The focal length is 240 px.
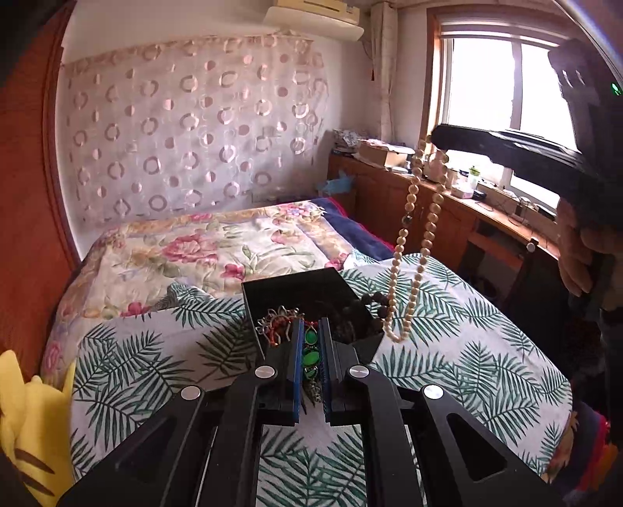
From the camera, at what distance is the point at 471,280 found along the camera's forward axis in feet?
4.677

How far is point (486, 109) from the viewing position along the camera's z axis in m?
1.129

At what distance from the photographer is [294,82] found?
1.590 m

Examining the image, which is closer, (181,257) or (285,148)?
(181,257)

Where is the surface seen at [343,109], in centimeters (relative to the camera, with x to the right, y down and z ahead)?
(30.5, -148.8, 191.7)

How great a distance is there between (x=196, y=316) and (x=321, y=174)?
6.962 feet

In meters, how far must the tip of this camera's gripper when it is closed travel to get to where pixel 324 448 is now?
0.147

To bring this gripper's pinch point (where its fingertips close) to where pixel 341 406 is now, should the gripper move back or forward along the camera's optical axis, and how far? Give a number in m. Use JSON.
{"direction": "back", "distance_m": 0.063}

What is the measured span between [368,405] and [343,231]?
3.884 ft

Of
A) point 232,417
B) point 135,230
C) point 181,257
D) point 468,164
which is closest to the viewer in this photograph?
point 232,417

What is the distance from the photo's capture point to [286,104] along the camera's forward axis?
1675mm

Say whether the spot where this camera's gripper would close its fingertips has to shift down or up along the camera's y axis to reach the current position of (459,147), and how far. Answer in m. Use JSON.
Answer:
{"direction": "up", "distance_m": 0.115}

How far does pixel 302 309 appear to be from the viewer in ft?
1.053

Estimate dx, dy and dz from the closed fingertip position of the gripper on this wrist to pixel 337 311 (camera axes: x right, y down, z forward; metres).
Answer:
(0.035, 0.027, 0.190)

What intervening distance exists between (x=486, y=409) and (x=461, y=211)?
1.245m

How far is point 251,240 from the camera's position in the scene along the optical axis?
108.0cm

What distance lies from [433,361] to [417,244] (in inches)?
54.03

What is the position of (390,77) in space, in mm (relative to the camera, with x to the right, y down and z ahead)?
(702, -1666, 1552)

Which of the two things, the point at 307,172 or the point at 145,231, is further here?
the point at 307,172

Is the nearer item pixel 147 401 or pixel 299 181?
pixel 147 401

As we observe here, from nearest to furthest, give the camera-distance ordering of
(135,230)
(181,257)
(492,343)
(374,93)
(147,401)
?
(147,401)
(492,343)
(181,257)
(135,230)
(374,93)

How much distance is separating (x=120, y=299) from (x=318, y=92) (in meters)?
2.112

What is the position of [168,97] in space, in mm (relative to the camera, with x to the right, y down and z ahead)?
(-1076, -1259, 1224)

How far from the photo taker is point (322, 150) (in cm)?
207.3

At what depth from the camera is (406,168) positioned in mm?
1621

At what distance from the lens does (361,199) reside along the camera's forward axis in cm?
189.4

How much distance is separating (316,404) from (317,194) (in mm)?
2017
